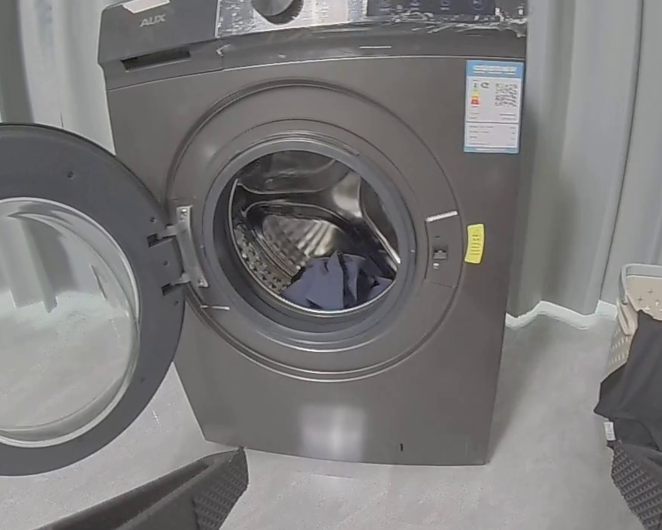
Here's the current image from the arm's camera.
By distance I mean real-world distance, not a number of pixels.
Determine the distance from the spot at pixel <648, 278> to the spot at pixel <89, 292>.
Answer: 98.9 cm
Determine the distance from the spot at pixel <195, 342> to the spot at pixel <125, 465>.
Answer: 39.3 cm
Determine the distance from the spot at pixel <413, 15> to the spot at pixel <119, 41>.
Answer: 41.6 cm
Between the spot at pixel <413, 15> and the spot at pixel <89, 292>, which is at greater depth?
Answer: the spot at pixel <89, 292>
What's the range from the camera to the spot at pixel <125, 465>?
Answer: 79.9 cm
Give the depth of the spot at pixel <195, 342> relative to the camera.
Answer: 70.1 cm
